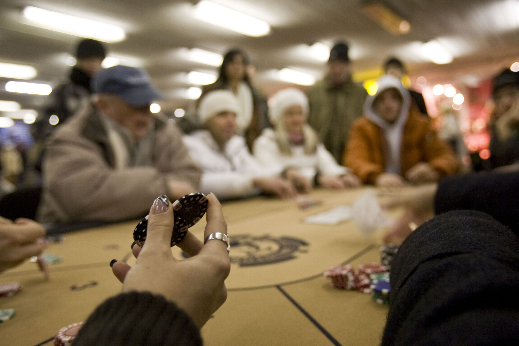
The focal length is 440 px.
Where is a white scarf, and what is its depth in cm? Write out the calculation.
Location: (244, 106)
Opposite edges: (244, 81), (244, 132)
Apparent size = 132 - 81 = 51 px
Real size ≈ 30.7 cm
Depth = focal length * real size / apparent size = 440 * 30.7 / 51 = 264.9 cm
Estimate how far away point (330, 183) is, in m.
2.047
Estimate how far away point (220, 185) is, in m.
1.835
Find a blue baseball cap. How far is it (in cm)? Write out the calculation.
Location: (126, 85)
Opposite edges: (94, 76), (161, 95)
Apparent size = sqrt((161 - 94)^2 + (95 - 76)^2) = 70 px
Real size ≈ 24.1 cm
Depth = focal length * real size / apparent size = 440 * 24.1 / 70 = 151.5 cm
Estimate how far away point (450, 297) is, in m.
0.523
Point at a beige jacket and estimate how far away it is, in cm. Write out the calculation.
Location: (98, 175)
Opposite edges: (43, 181), (193, 161)
Apparent size = sqrt((193 - 43)^2 + (181 - 161)^2) = 151 px
Real size ≈ 48.7 cm
Depth = focal length * real size / apparent size = 440 * 48.7 / 151 = 141.9 cm
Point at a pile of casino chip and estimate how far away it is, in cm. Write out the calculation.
Location: (366, 276)
Opposite edges: (331, 283), (390, 269)
Apparent size = sqrt((390 - 331)^2 + (283 - 269)^2) = 61 px
Real size ≈ 10.8 cm
Depth = focal length * real size / apparent size = 440 * 10.8 / 61 = 77.9 cm
